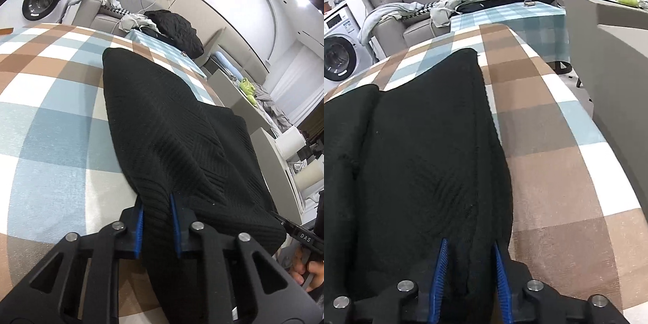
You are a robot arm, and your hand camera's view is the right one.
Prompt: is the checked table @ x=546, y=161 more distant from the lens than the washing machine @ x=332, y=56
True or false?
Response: false

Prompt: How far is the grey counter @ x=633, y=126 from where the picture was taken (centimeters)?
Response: The camera is 27.5 centimeters from the grey counter @ x=633, y=126.

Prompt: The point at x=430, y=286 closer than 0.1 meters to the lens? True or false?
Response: true

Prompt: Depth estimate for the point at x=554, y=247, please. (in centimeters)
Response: It's roughly 11.4 centimeters from the lens.

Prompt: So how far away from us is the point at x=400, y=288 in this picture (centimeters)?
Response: Roughly 6.3 centimeters.

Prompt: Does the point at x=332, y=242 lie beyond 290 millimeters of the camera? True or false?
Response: false

